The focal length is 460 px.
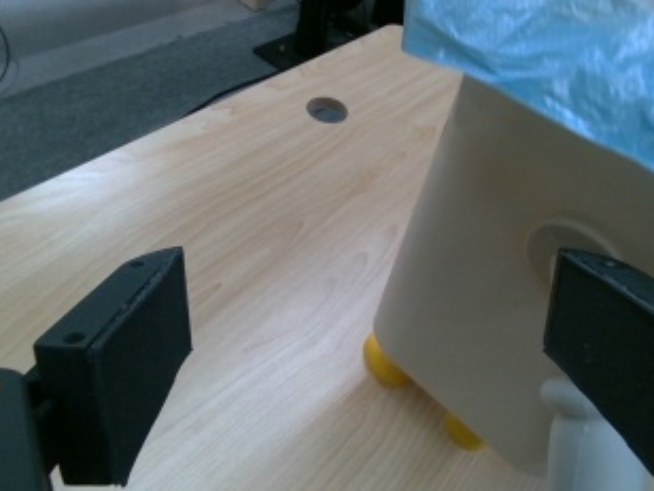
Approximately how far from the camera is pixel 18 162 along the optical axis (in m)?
1.272

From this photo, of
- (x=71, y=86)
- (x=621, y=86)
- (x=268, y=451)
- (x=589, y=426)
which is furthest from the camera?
(x=71, y=86)

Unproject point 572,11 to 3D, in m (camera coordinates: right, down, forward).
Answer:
(0.052, -0.050, 0.097)

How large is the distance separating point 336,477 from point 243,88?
152.1cm

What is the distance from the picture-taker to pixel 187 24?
1823 mm

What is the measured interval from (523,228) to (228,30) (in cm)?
193.6

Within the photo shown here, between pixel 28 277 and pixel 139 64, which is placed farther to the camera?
pixel 139 64

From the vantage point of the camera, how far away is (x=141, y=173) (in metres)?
0.440

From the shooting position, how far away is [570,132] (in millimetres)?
130

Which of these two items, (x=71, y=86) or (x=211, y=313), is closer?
(x=211, y=313)

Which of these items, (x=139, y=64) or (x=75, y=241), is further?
(x=139, y=64)

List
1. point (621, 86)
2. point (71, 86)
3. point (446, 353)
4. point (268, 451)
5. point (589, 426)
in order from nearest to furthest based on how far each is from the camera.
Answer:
point (621, 86), point (589, 426), point (446, 353), point (268, 451), point (71, 86)

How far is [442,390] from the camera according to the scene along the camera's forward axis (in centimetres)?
26.0

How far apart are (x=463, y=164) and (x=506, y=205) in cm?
2.1

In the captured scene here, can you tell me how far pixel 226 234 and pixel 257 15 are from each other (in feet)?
5.955

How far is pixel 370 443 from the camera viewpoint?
32.1 centimetres

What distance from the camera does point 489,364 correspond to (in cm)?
21.7

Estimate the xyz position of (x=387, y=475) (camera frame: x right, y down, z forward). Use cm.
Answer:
(4.1, 15.5, 31.0)

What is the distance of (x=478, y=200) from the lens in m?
0.168

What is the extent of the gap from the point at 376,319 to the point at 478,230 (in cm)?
12.5

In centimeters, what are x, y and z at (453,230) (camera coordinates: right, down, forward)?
(5.1, -0.6, 18.6)

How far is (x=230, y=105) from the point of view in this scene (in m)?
0.522

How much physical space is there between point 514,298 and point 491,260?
0.060 feet
